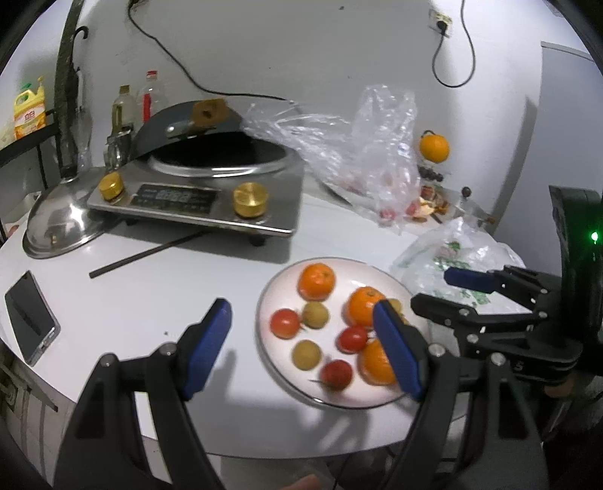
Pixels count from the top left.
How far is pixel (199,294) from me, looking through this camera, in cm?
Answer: 24
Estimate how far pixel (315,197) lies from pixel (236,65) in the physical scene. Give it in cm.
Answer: 46
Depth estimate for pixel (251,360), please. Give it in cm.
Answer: 19
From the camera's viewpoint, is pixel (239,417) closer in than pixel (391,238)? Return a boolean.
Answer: true
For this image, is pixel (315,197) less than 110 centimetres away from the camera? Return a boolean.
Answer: true
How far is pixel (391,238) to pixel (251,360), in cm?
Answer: 33
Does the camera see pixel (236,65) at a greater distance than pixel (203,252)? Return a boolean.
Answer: true
